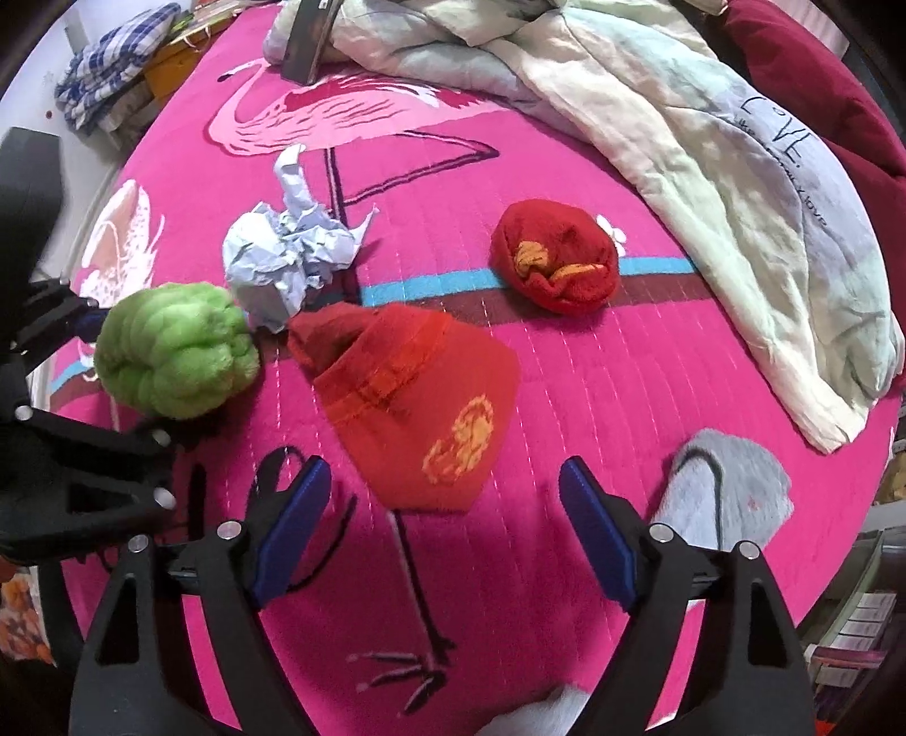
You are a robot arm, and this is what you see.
The distance from the camera to the orange motif at (457, 453) is 11.2 centimetres.
Along its longest axis, the orange motif at (457, 453) measures 3.3 centimetres.
The pale pink flamingo at (341, 108) lies at roughly 23.5 centimetres from the camera.
Seen from the camera, the pink bedspread at (618, 386) lies at a depth of 15.6 centimetres.
The direct distance between the pale pink flamingo at (341, 108) and the orange motif at (457, 453) works out to 30.6 centimetres.
